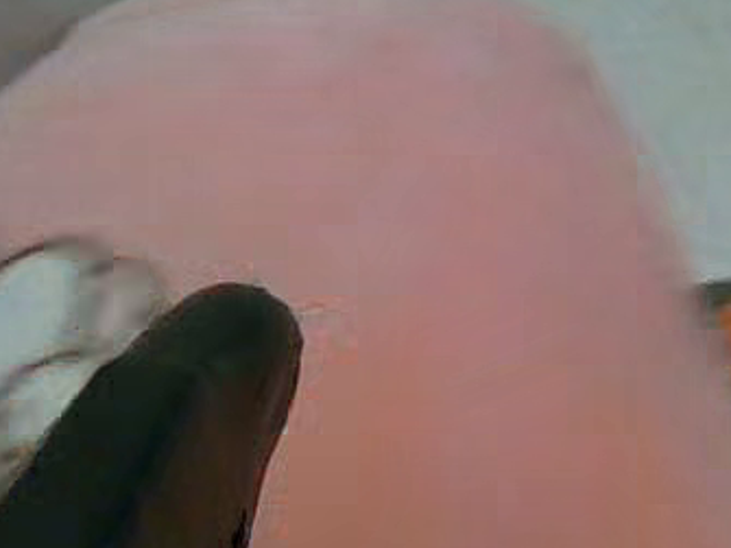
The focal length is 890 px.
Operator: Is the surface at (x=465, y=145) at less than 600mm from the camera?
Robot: yes
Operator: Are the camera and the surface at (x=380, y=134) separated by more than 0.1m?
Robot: yes
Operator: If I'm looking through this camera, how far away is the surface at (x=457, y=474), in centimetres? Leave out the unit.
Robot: 16.2
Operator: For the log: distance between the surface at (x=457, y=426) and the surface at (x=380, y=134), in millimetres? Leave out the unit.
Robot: 104
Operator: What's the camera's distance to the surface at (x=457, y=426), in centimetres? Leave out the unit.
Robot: 17.1
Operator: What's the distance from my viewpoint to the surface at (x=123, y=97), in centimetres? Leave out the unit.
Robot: 26.2
